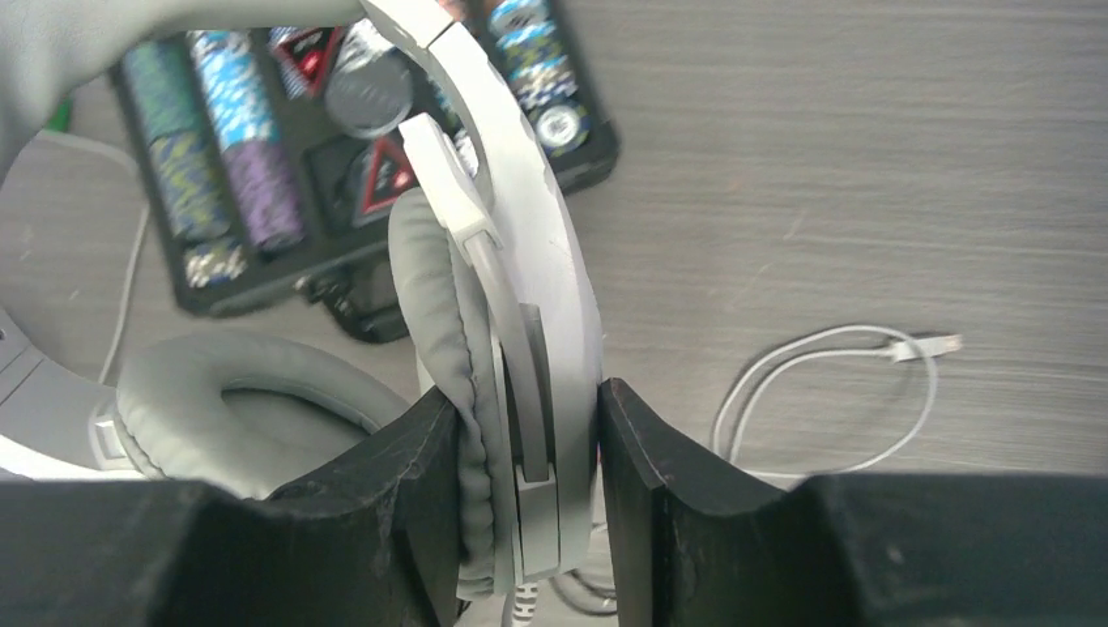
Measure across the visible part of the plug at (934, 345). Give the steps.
Real size ≈ 5.4 cm
Opposite edges: (889, 352), (962, 341)
Size in pixels = √((962 − 889)² + (352 − 341)²) = 74 px
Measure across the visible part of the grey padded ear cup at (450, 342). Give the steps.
Real size ≈ 8.8 cm
Opposite edges: (419, 190), (495, 564)
Size in pixels = √((495 − 419)² + (564 − 190)²) = 382 px
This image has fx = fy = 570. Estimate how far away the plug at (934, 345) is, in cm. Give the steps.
Distance = focal length × real size ÷ size in pixels = 570 × 5.4 ÷ 74 = 41.6 cm
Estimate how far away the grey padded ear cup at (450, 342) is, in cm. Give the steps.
Distance = focal length × real size ÷ size in pixels = 570 × 8.8 ÷ 382 = 13.1 cm
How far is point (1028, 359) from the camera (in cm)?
40.2
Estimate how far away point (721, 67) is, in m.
0.429
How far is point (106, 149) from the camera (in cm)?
46.4
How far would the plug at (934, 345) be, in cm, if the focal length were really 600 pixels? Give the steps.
Distance = focal length × real size ÷ size in pixels = 600 × 5.4 ÷ 74 = 43.8 cm
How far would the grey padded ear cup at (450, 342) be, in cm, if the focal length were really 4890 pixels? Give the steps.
Distance = focal length × real size ÷ size in pixels = 4890 × 8.8 ÷ 382 = 112.6 cm
